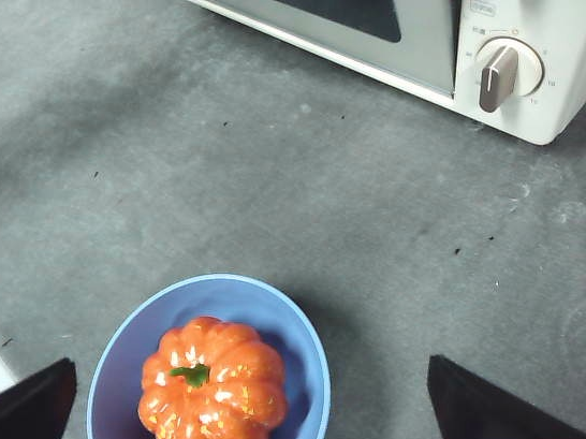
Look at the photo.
TCP advance needed to reach the blue bowl near (x=297, y=349) (millimeters): 145
TCP advance needed to reach the cream-white steamer near (x=528, y=114) (millimeters): 180
TCP advance needed to reach the orange pumpkin near (x=209, y=392) (millimeters): 104
